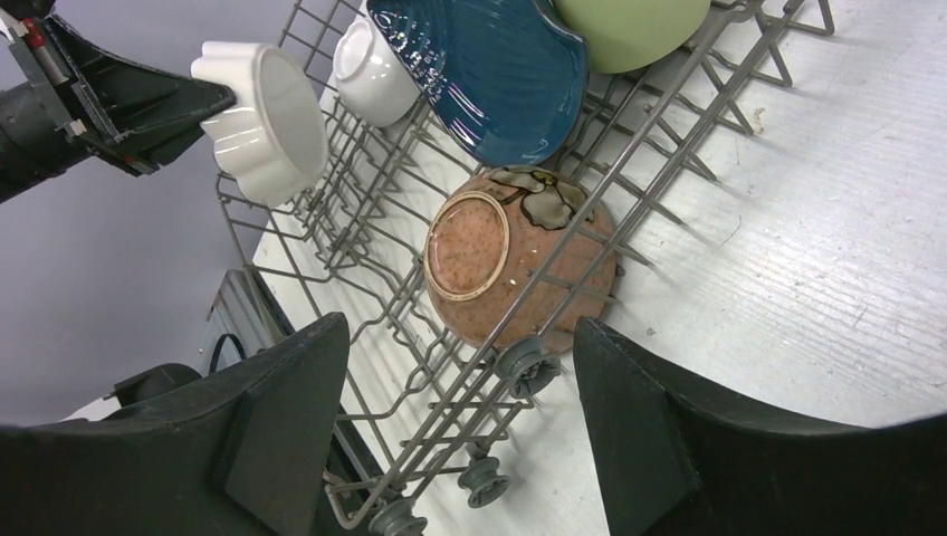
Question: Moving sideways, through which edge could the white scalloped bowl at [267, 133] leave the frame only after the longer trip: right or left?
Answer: right

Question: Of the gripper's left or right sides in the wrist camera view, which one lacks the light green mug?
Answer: left

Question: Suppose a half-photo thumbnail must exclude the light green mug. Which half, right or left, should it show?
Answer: left

